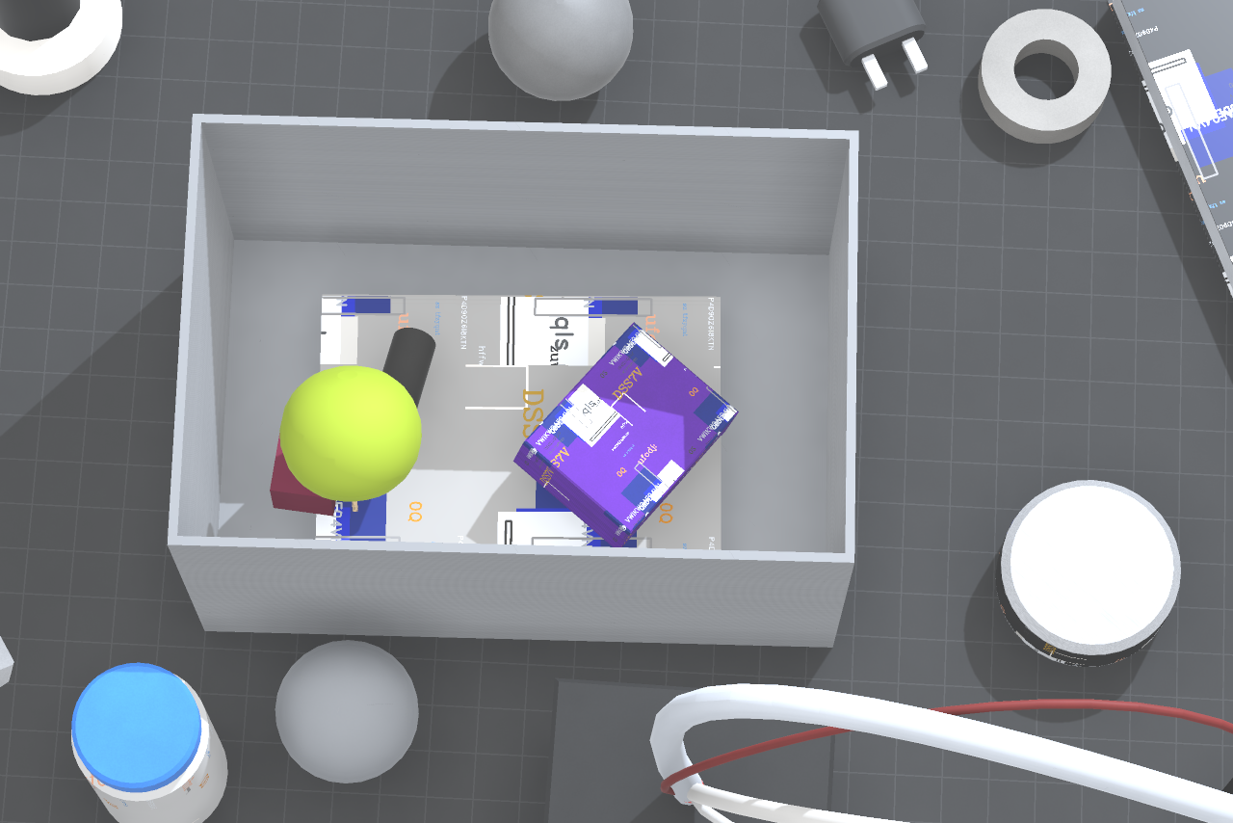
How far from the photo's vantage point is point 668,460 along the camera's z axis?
6.120ft

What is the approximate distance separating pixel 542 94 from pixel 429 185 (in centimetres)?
10.2

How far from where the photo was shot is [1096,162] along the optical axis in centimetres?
196.2

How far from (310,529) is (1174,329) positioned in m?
0.432

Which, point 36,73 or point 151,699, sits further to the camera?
point 36,73

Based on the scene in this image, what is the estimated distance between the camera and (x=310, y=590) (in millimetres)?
1808

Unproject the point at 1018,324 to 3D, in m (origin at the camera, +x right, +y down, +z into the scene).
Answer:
(0.197, -0.043, 1.939)

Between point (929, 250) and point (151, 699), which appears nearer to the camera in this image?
point (151, 699)

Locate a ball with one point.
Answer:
[561,44]

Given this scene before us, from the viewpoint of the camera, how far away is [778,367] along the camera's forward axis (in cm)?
192.9

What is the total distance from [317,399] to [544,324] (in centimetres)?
15.8

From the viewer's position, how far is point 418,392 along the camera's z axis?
1.880 m

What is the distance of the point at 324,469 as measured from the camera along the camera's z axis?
5.899 ft

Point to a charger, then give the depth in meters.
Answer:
(874, 33), 1.955 meters

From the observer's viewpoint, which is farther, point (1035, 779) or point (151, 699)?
point (1035, 779)

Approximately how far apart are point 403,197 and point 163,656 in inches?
9.73

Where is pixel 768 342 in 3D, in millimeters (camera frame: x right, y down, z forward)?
(74, -34, 1932)

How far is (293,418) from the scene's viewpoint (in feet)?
5.921

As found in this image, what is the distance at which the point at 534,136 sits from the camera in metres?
1.792
